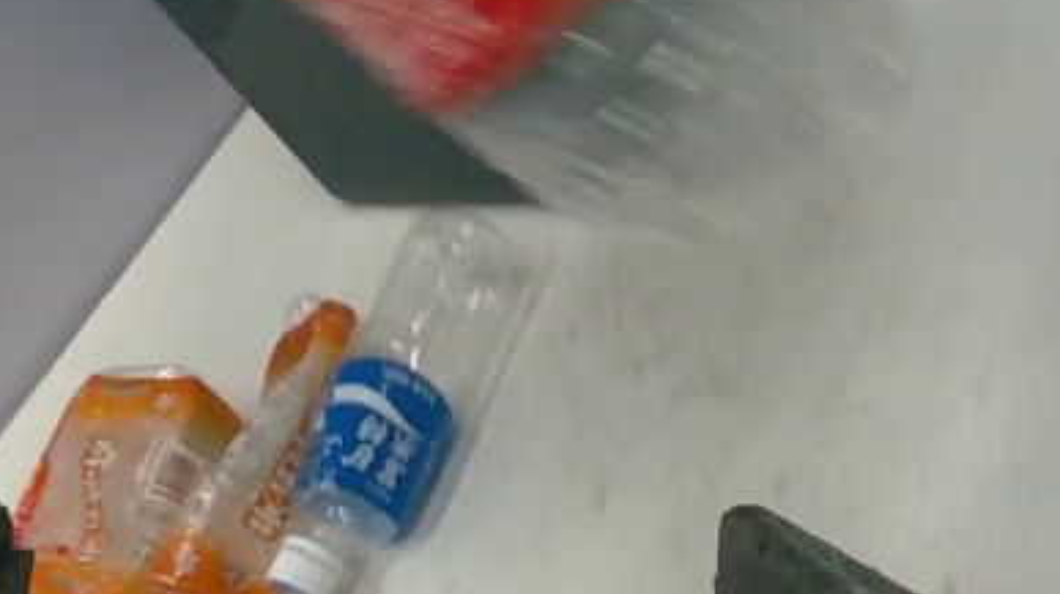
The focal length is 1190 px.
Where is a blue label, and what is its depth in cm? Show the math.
Position in the image: (387, 417)
Opposite edges: (357, 496), (411, 370)
Apparent span = √((411 - 357)² + (496 - 370)²) = 137 px
Actual span ≈ 6.5 cm
Depth = focal length · actual span / apparent span = 1190 · 6.5 / 137 = 56.5 cm
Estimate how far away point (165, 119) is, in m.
0.86
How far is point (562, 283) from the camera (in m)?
0.62
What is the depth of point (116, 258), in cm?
85.1
